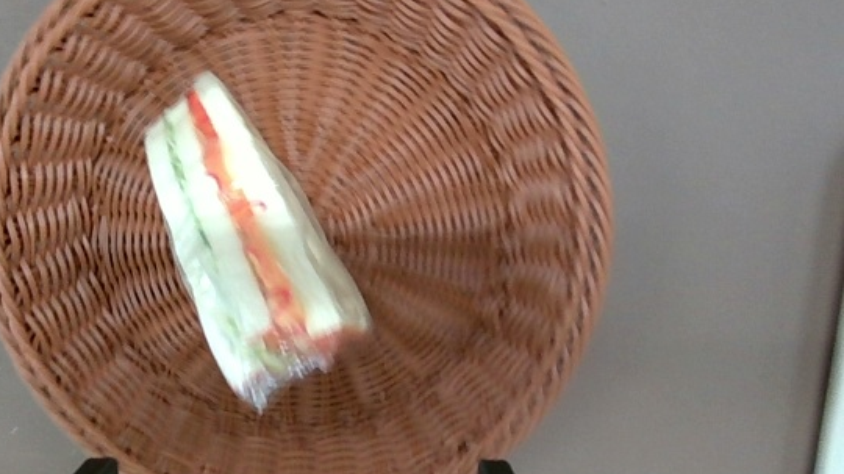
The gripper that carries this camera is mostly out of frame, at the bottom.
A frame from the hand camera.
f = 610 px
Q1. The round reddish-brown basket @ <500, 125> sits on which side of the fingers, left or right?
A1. right

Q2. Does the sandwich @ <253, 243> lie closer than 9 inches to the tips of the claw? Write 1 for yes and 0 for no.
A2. 1

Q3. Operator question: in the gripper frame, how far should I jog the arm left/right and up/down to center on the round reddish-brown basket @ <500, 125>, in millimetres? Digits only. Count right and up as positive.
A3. [88, 101]

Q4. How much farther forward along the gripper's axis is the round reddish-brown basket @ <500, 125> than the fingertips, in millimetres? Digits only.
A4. 152

